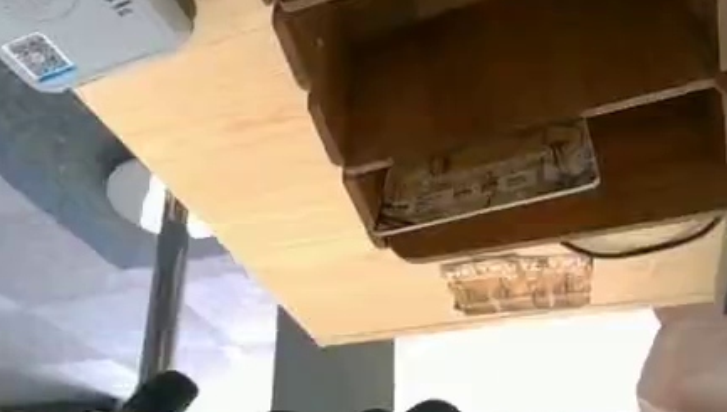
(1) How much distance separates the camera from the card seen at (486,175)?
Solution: The card seen at (486,175) lies at roughly 19.0 cm from the camera.
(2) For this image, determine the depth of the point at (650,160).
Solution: The depth of the point at (650,160) is 21.4 cm.
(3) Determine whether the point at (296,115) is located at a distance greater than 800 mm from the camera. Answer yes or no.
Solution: No
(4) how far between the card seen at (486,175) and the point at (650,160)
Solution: A string stretched from the card seen at (486,175) to the point at (650,160) would measure 5.4 cm.
